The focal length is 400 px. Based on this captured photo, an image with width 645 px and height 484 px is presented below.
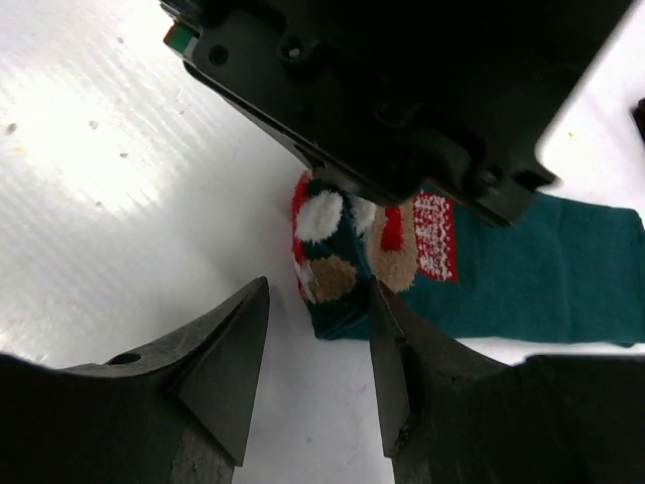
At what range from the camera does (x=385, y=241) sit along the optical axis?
0.169 m

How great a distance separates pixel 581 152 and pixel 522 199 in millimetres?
234

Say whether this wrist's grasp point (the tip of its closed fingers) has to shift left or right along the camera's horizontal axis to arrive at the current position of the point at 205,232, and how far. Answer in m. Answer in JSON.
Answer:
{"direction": "left", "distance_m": 0.043}

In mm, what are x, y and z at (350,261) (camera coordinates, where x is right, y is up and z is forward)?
(7, -8, 151)

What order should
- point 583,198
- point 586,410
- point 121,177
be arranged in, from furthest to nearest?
1. point 583,198
2. point 121,177
3. point 586,410

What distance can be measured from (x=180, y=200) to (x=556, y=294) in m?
0.193

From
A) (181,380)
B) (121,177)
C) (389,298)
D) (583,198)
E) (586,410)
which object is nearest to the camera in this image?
(586,410)

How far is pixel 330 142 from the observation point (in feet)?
0.240

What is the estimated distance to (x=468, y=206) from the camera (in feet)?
0.245

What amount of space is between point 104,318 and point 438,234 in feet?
0.451

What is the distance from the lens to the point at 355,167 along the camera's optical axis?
0.240ft

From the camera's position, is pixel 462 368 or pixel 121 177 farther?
pixel 121 177

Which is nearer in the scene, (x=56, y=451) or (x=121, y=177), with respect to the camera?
(x=56, y=451)

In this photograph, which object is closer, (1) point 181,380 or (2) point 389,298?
(1) point 181,380

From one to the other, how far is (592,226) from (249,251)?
0.203 meters

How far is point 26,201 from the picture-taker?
0.129m

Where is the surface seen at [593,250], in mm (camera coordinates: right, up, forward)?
(155, -6, 231)

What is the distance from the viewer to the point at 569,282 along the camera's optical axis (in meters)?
0.219

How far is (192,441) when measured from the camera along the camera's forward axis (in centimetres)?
7.2

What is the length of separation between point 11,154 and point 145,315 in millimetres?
69

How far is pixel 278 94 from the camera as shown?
0.239 ft

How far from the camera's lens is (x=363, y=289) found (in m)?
0.153

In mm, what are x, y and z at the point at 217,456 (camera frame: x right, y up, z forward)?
(-25, -47, 86)

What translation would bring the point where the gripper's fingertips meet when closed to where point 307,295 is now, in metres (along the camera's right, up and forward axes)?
(-0.003, -0.003, 0.003)

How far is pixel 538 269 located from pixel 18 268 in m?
0.226

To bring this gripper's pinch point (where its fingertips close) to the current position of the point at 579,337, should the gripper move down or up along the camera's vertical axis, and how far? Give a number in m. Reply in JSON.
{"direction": "down", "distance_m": 0.035}

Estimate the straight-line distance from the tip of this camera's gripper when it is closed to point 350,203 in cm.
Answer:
3.6
